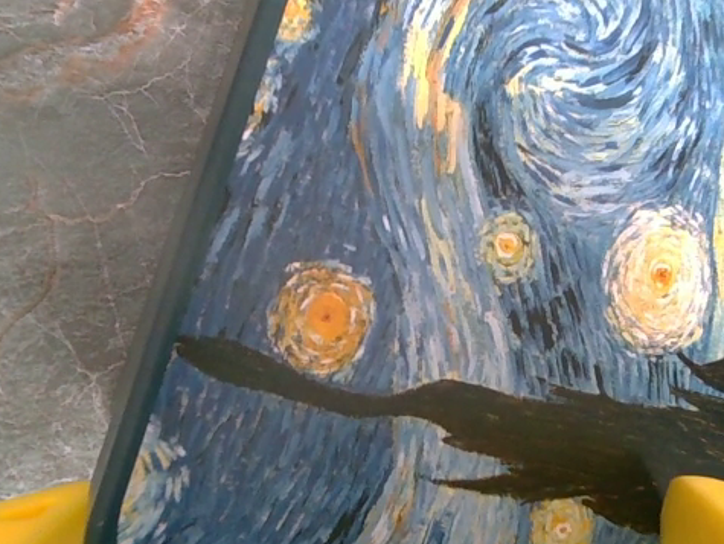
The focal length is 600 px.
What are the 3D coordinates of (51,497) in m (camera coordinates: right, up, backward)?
(-0.044, -0.032, -0.084)

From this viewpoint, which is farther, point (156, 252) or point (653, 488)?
point (156, 252)

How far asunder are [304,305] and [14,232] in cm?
8.5

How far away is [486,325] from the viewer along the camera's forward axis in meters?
0.08

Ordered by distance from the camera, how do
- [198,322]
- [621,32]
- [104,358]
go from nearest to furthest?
[198,322] < [621,32] < [104,358]

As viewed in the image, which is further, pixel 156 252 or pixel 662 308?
pixel 156 252

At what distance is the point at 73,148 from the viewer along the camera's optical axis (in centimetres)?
12.7

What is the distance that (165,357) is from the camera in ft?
0.21

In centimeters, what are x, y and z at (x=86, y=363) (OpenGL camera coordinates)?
(-5.8, -1.9, -12.7)

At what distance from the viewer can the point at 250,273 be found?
6.7cm

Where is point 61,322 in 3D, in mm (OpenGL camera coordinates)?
(-62, -10, -126)

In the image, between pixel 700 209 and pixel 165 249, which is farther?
pixel 165 249

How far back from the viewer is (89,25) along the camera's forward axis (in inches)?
5.07

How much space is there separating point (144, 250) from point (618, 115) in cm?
9.8

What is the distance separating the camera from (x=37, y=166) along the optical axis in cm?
12.5

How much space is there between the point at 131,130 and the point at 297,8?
0.237 ft

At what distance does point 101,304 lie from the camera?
0.13 metres

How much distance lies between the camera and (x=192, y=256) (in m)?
0.07

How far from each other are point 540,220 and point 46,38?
10.8cm

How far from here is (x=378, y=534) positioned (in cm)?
7.2

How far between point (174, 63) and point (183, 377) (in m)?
0.09

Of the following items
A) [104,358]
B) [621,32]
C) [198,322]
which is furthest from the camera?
[104,358]
